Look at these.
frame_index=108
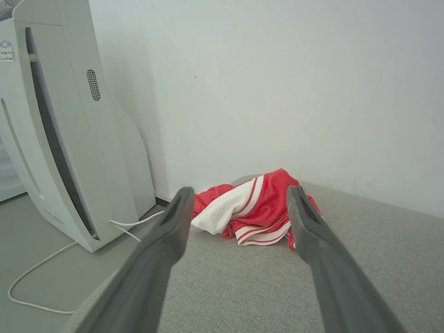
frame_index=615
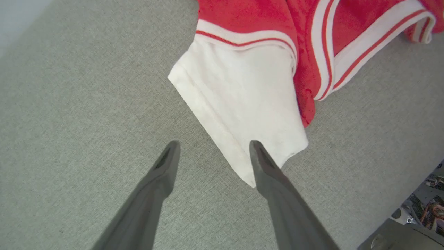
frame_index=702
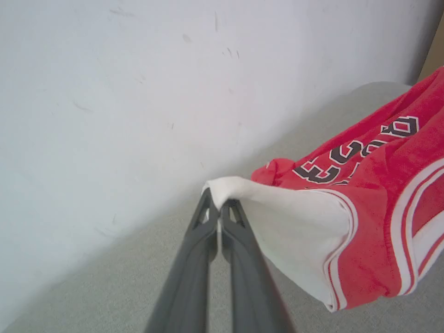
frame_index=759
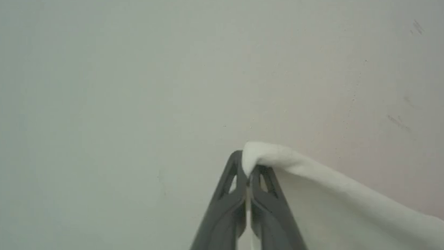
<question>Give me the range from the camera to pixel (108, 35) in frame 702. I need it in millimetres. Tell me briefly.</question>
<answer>320 mm or so.</answer>
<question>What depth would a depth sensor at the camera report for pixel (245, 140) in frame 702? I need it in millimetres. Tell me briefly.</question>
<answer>Depth: 570 mm.</answer>
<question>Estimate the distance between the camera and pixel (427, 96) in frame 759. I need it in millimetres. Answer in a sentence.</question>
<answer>It's about 252 mm away.</answer>
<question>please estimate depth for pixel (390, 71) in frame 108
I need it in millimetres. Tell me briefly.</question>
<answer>About 425 mm from the camera.</answer>
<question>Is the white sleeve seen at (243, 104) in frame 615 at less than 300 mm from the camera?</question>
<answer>Yes</answer>
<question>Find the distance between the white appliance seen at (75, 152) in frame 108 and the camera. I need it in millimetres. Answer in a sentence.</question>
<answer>The white appliance seen at (75, 152) in frame 108 sits about 673 mm away.</answer>
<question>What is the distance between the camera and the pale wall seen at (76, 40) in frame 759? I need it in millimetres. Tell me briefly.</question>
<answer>Roughly 257 mm.</answer>
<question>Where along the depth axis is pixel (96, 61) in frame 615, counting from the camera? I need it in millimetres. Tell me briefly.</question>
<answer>Approximately 182 mm.</answer>
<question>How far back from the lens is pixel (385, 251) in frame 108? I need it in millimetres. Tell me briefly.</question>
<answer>287 mm or so.</answer>
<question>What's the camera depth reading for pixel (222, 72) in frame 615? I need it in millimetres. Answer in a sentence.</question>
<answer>It's about 160 mm away.</answer>
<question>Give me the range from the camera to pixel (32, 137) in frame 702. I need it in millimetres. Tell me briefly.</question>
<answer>Depth: 337 mm.</answer>
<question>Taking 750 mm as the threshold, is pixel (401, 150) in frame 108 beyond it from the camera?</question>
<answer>No</answer>
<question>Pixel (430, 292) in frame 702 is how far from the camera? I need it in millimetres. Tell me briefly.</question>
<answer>257 mm, roughly.</answer>
